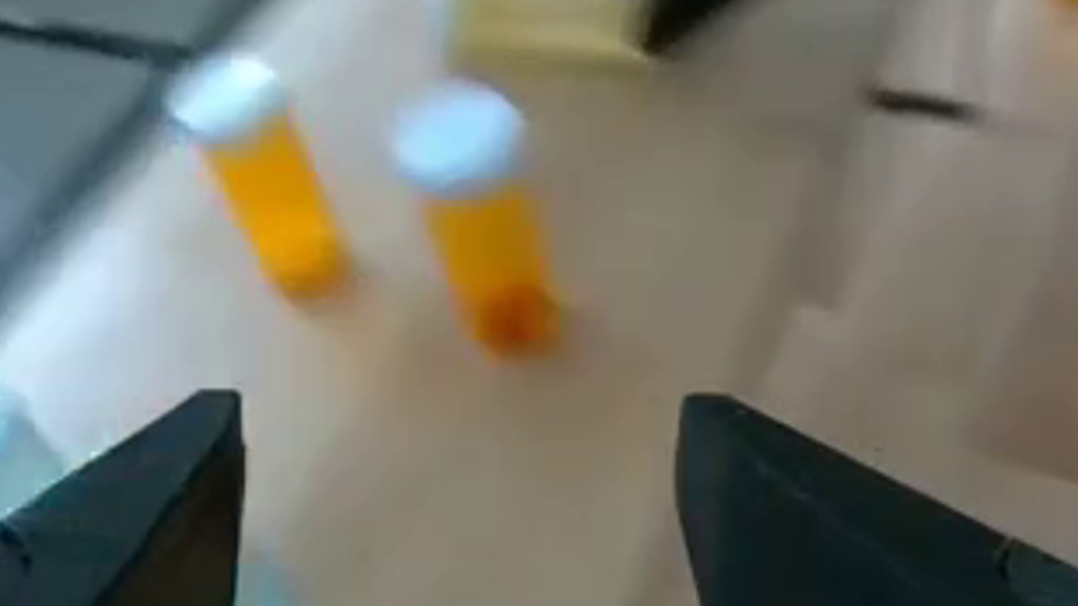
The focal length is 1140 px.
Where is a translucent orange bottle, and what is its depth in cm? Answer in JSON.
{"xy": [225, 99], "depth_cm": 26.0}
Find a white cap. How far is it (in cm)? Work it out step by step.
Position in the image: (460, 131)
Opposite edges: (393, 138), (523, 138)
Size in the image = 523 - 393 = 130 px
True size ≈ 2.7 cm
Depth = focal length * true size / size in the image = 1140 * 2.7 / 130 = 23.7 cm
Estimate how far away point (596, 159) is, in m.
0.30
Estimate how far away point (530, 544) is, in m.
0.23
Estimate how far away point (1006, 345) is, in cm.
38.4
